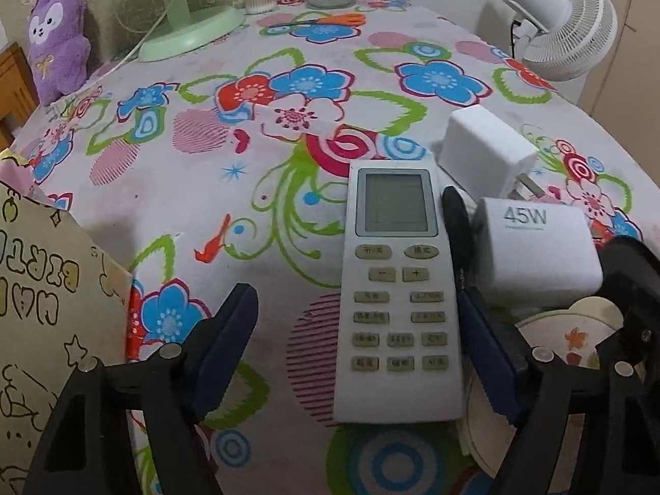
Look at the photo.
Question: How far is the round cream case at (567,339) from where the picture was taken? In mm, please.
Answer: 90 mm

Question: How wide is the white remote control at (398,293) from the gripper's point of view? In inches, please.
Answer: 1.6 in

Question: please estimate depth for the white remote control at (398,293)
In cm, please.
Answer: 10.8 cm

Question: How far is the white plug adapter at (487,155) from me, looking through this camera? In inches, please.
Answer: 5.5 in

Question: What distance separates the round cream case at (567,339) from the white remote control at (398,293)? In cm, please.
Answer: 7.0 cm

